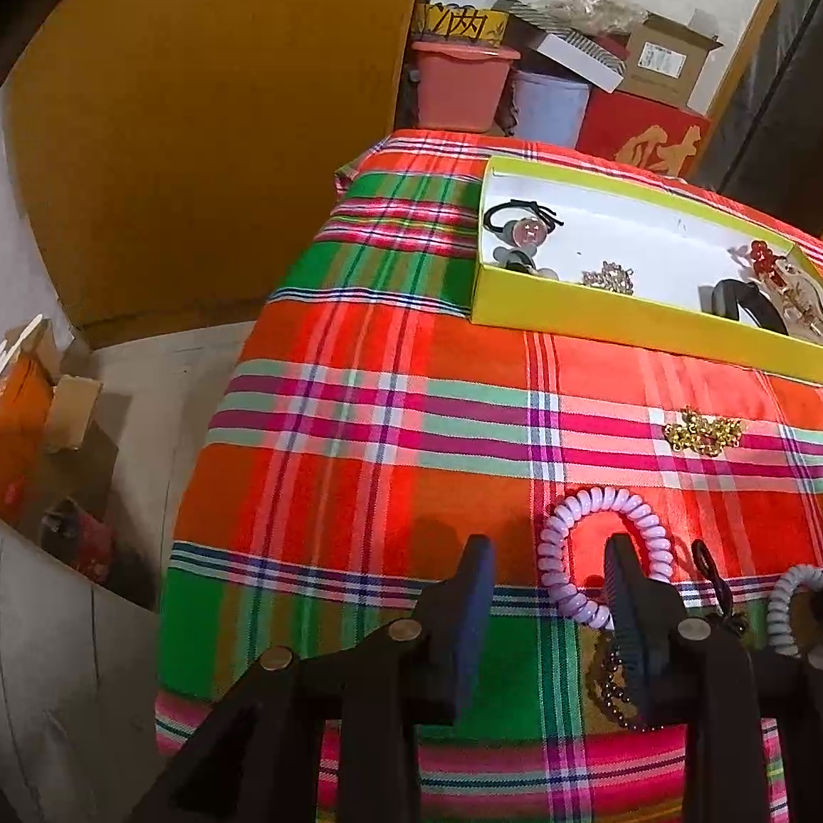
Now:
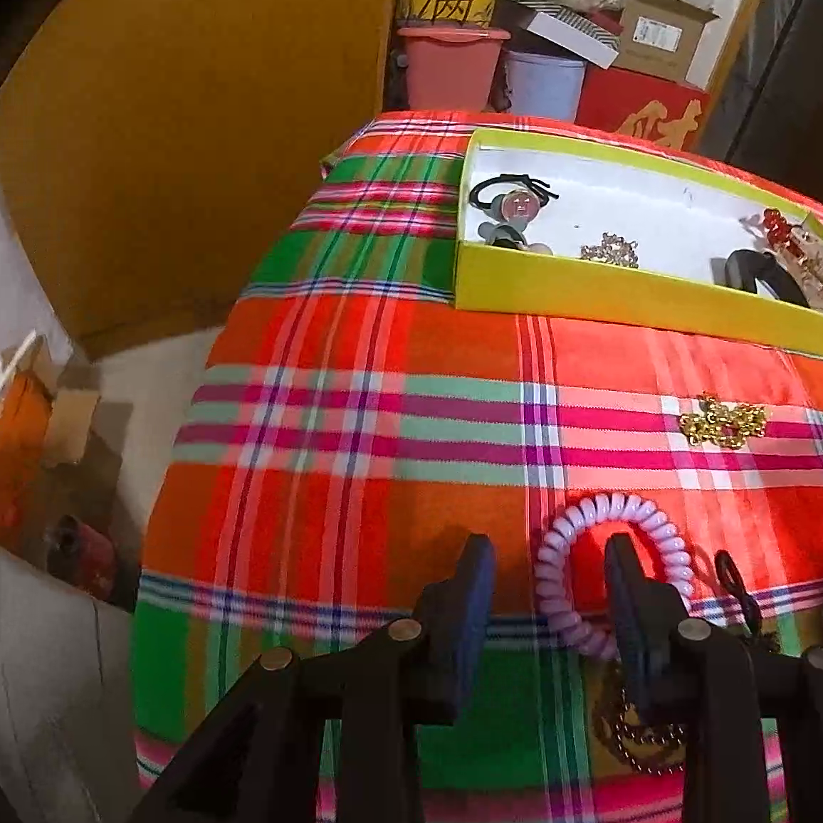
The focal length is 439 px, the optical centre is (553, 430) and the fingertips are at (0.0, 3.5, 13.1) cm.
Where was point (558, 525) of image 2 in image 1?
[558, 512]
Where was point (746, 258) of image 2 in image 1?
[731, 287]
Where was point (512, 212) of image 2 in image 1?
[522, 238]
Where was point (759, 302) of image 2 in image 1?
[741, 328]
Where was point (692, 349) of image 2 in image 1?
[678, 368]
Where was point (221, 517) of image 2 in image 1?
[259, 494]
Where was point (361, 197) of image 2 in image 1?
[382, 213]
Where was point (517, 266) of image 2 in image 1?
[528, 289]
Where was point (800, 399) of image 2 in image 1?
[774, 415]
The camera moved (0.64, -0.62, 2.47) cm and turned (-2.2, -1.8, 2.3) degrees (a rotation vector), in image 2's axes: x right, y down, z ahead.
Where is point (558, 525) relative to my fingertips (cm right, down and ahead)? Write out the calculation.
In image 1: (558, 512)
Lens distortion: small
With the camera's turn undone = (558, 512) rotated by (2.2, 1.8, -2.3) degrees = (575, 494)
Disparity in y = 494 - 525 = -31 px
Pixels from centre = 494 - 430 = 64 px
Depth = (focal length · move down - pixels from centre · move ahead) / disparity = (439 · (-0.62) - 64 · 2.47) / (-31) = (-272.18 - 158.08) / (-31) = -430.26 / (-31) = 13.9 cm
Right of the camera = (x - centre x) · depth / focal length = (558 - 553) · 13.9 / 439 = 0.2 cm
Down from the camera = (y - centre y) · depth / focal length = (525 - 430) · 13.9 / 439 = 3.0 cm
Offset = (right, down, depth) - fingertips = (0.2, 3.0, 13.9) - (0.0, 3.5, 13.1) = (0.2, -0.5, 0.8) cm
Between the fingers? maybe
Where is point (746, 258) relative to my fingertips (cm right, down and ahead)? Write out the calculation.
In image 1: (731, 287)
Lens distortion: too large to triangulate
Estimated depth ≈ 22.8 cm
Right of the camera ≈ 11.4 cm
Down from the camera ≈ -10.2 cm
Offset = (right, down, depth) - fingertips = (11.4, -10.2, 22.8) - (0.0, 3.5, 13.1) = (11.4, -13.7, 9.7) cm
Between the fingers? no
